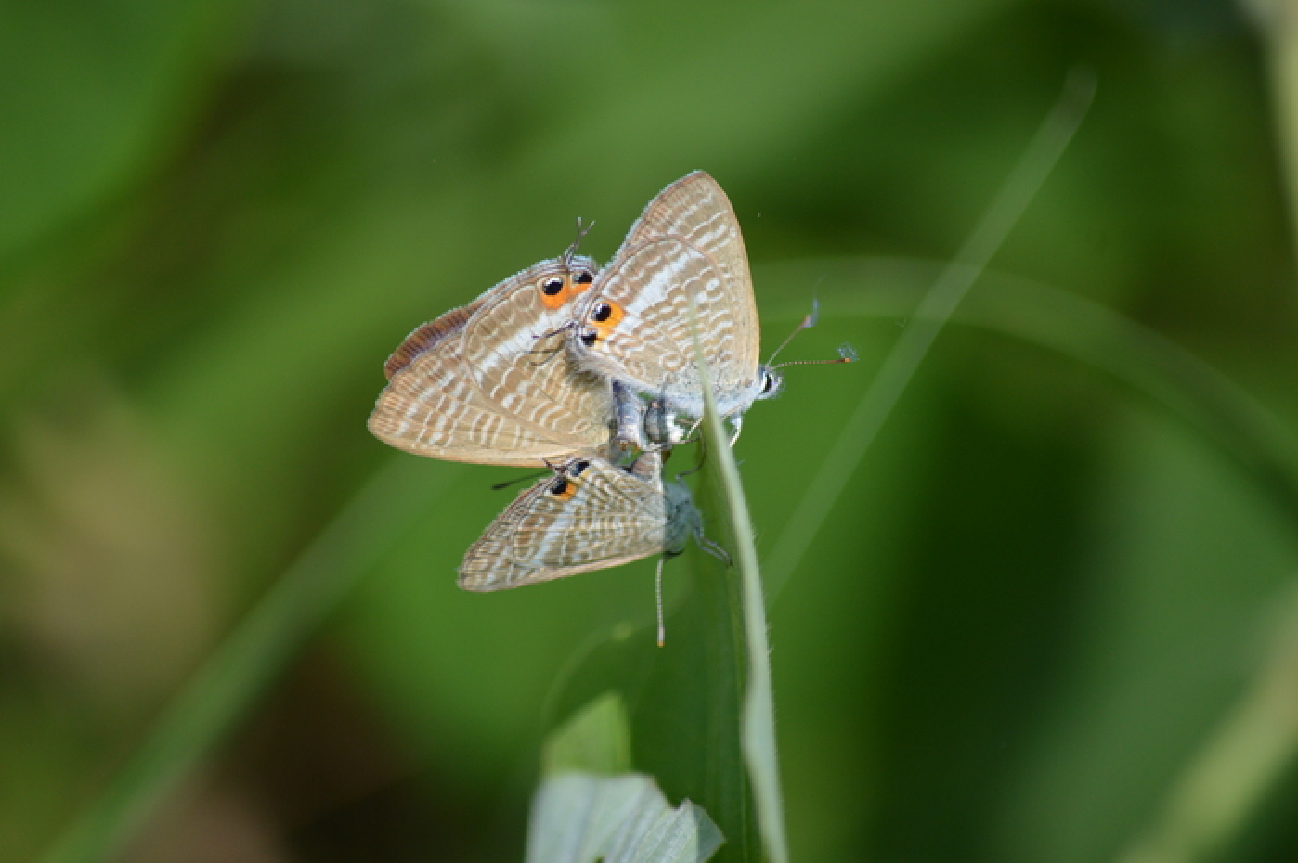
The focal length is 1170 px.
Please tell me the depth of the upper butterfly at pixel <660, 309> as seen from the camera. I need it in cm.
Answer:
7.3
